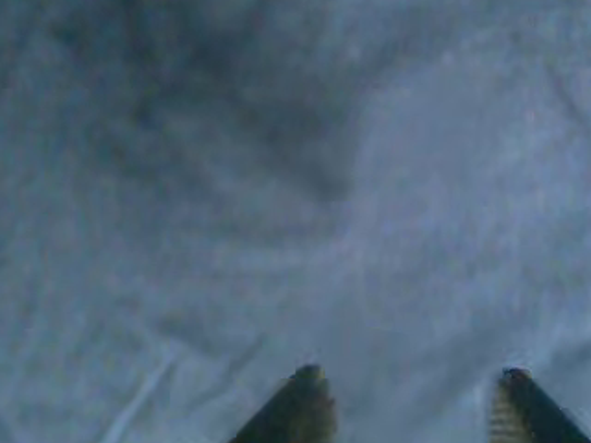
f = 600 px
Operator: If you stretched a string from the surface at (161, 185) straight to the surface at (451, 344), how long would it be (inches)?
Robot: 3.7 in
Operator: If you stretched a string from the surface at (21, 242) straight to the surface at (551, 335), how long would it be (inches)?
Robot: 6.2 in
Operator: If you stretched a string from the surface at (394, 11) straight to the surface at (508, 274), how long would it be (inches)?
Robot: 3.0 in
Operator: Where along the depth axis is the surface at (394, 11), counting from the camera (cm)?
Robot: 12.5 cm
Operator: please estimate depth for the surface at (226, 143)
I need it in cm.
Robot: 15.5 cm
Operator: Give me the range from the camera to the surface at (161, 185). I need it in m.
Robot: 0.169 m
